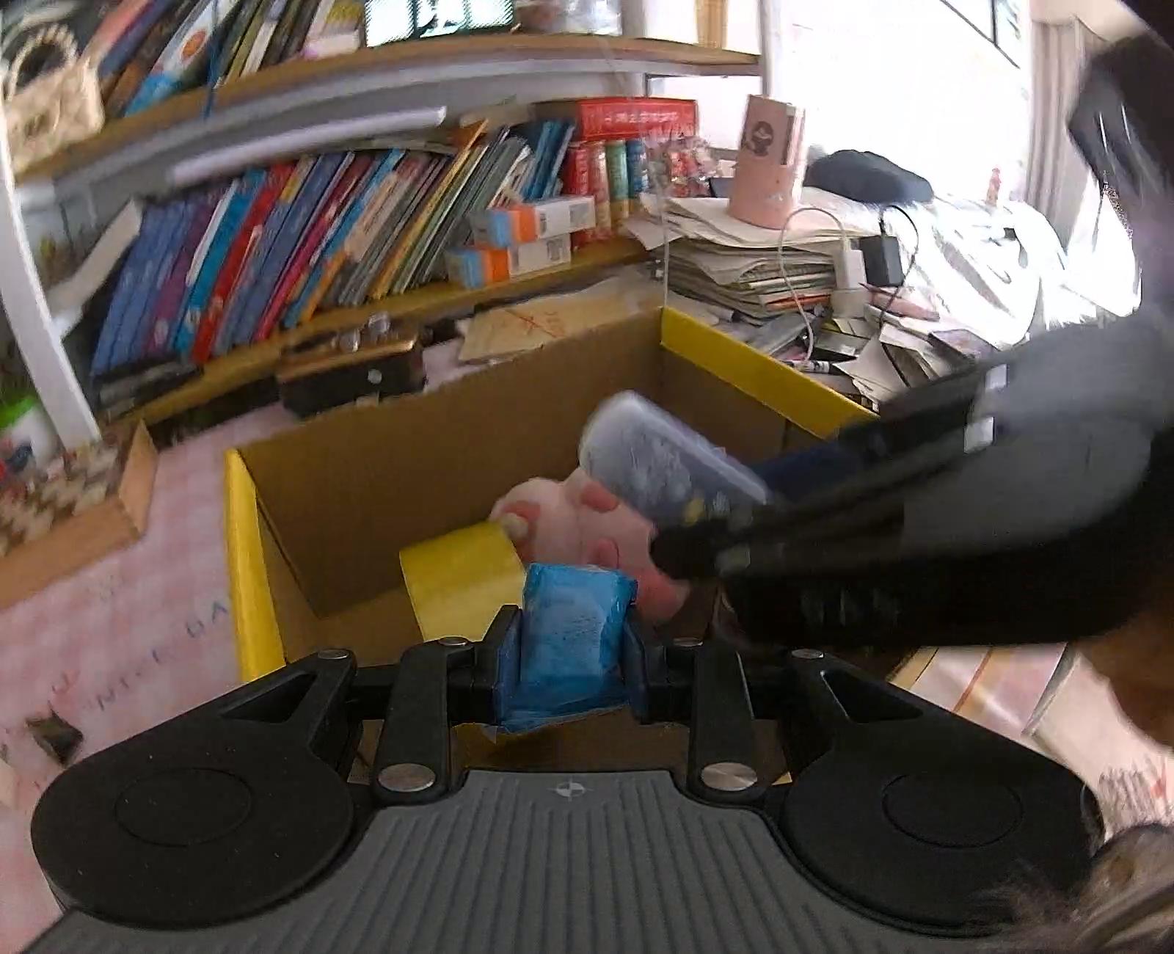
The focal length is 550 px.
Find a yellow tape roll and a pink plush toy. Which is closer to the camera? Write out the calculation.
Yellow tape roll: pixel (463, 580), depth ≈ 19.1 cm
Pink plush toy: pixel (588, 522), depth ≈ 24.0 cm
Depths: 19.1 < 24.0
Closer to the camera: yellow tape roll
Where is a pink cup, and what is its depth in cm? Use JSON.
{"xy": [771, 162], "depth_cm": 51.4}
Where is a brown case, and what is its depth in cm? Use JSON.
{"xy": [353, 368], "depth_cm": 43.1}
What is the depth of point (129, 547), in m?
0.332
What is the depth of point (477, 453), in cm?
26.9
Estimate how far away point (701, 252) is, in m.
0.544
